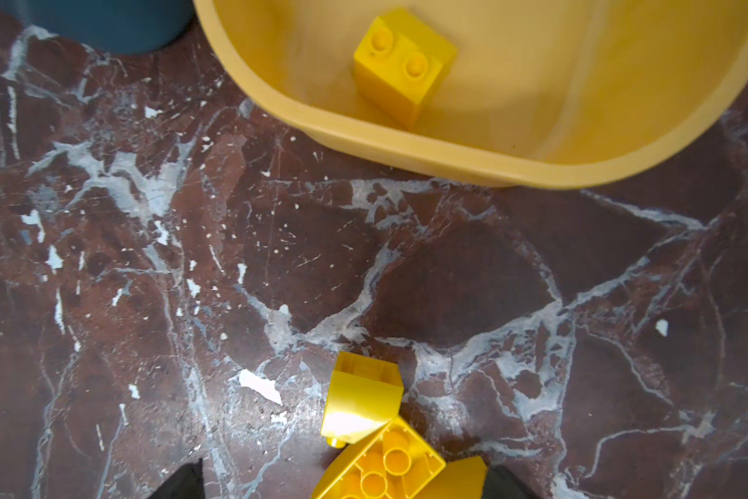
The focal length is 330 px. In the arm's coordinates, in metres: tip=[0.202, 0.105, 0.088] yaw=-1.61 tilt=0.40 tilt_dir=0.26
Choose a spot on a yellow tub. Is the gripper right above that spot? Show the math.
Yellow tub: at (581, 89)
Where the gripper would land: (349, 407)
Error right in the picture ≈ 0.101 m
Error up in the picture ≈ 0.129 m
Picture right, in the arm's axes = (cos(yaw), sin(yaw)) = (cos(-1.61), sin(-1.61)) = (-0.039, -0.999)
Picture up, in the arm's axes = (-sin(yaw), cos(yaw)) = (0.999, -0.039)
Move = error right × picture right + error up × picture up = 0.101 × (-0.039, -0.999) + 0.129 × (0.999, -0.039) = (0.125, -0.106) m
Goal = tip + move = (0.202, 0.105) + (0.125, -0.106) = (0.327, -0.001) m
Distance to move = √(0.125² + (-0.106)²) = 0.164 m
Lined up (within 0.02 m)? 0.164 ≥ 0.02, so no
